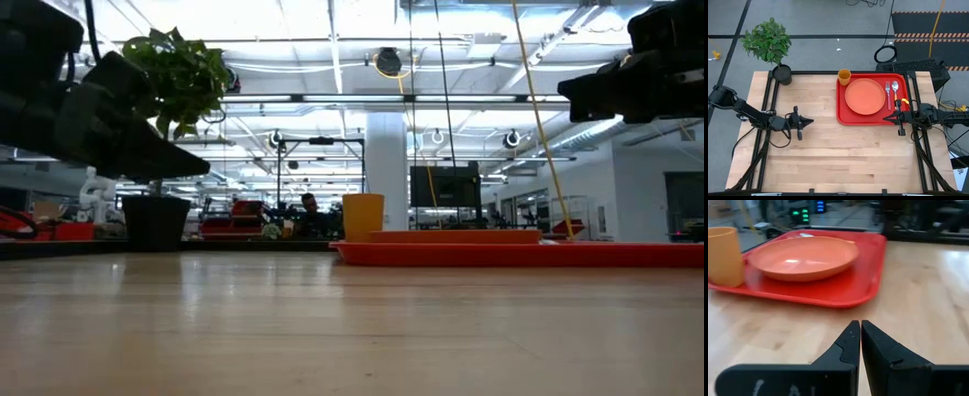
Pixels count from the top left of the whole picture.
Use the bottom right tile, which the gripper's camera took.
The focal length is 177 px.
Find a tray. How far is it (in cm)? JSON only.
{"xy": [851, 289], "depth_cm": 35.7}
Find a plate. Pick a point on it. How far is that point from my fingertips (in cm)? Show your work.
Where the fingertips would meet: pixel (858, 330), depth ≈ 11.0 cm
Plate: pixel (802, 256), depth ≈ 48.9 cm
Forward = object depth - fingertip depth = 48.9 - 11.0 = 37.9 cm
Right of the fingertips ≈ -11.9 cm
Down from the fingertips ≈ -13.9 cm
Distance = √(forward² + right² + down²) = √(37.9² + (-11.9)² + (-13.9)²) = 42.1 cm
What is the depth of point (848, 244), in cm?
47.4
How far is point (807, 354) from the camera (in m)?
0.22
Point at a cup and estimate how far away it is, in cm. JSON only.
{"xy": [717, 254], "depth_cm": 30.2}
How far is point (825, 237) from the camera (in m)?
0.52
